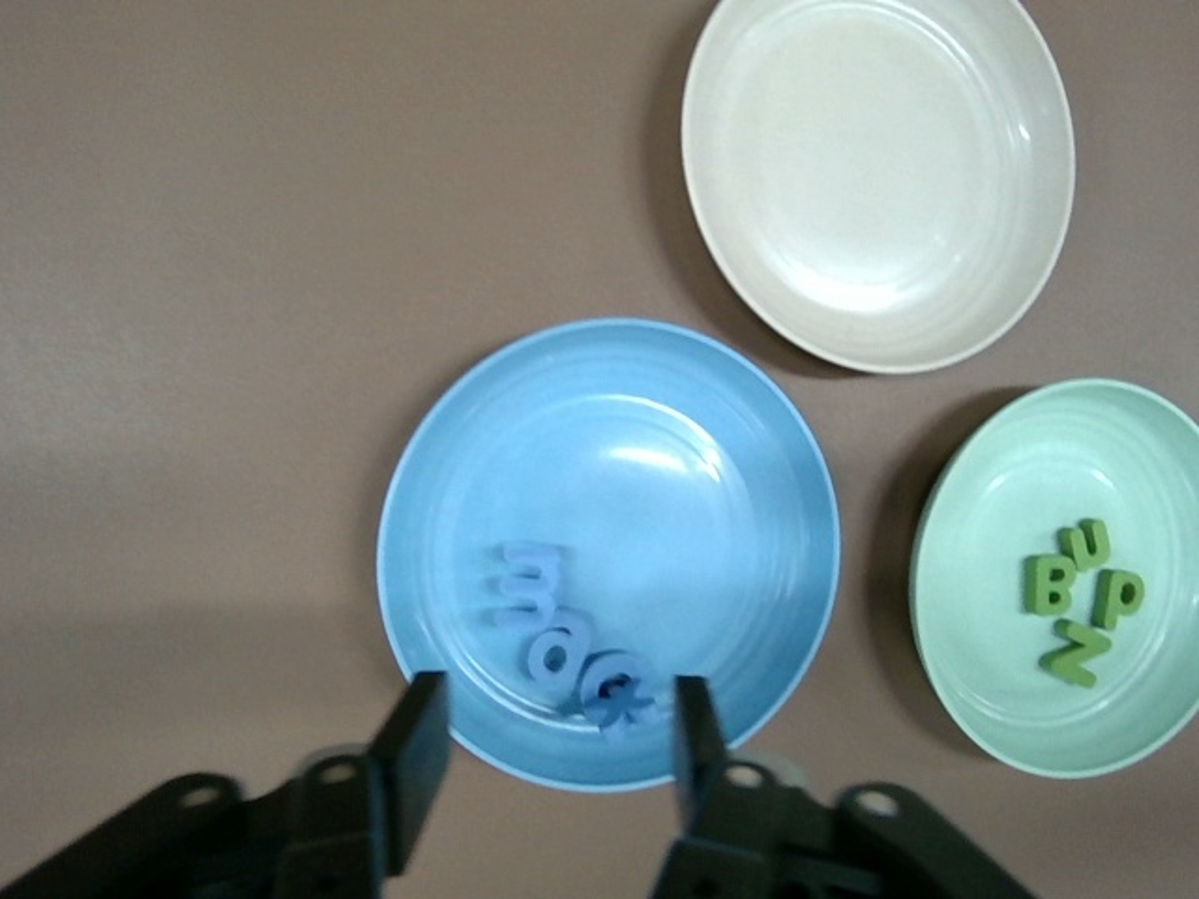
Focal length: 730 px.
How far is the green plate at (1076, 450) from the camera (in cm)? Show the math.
Actual size ≈ 19.3 cm
Edge pixels: (1054, 386), (1054, 776)
Size in pixels = 776 − 386 = 390 px
Depth = focal length × actual size / size in pixels = 730 × 19.3 / 390 = 36.1 cm
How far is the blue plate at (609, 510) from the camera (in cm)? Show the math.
Actual size ≈ 19.7 cm
Edge pixels: (399, 659), (816, 445)
Size in pixels = √((816 − 399)² + (659 − 445)²) = 469 px
Depth = focal length × actual size / size in pixels = 730 × 19.7 / 469 = 30.7 cm
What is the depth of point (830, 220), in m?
0.345
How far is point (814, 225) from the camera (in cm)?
34.3
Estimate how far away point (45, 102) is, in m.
0.273
